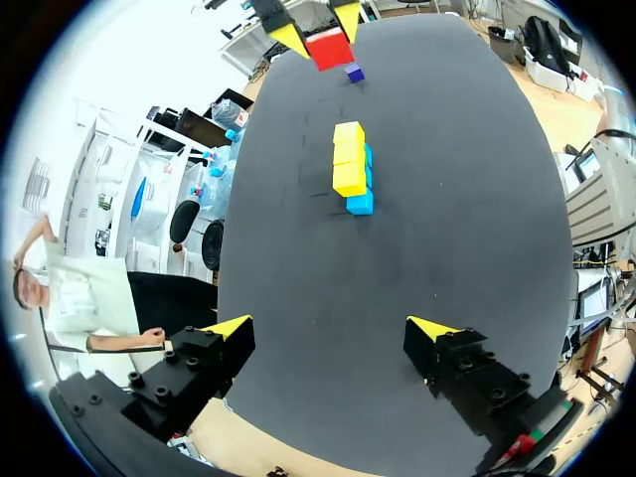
**For this photo, is pixel (158, 311) or pixel (371, 201) closer to the camera?**
pixel (371, 201)

**For this photo, is pixel (164, 249) or pixel (325, 245) closer to the camera?**
pixel (325, 245)

**For this photo, is pixel (240, 407) or pixel (216, 79) closer to the camera?**
pixel (240, 407)

**What depth would a depth sensor at the camera report for pixel (267, 120)? Roughly is fine.**
457 millimeters

**Determine the distance from pixel (267, 120) to pixel (240, 407). Roughly is fine.**
730 millimeters

**Estimate how far pixel (164, 249) lies from pixel (158, 311) in the physical scene. Roughly is fine.**
558 millimeters

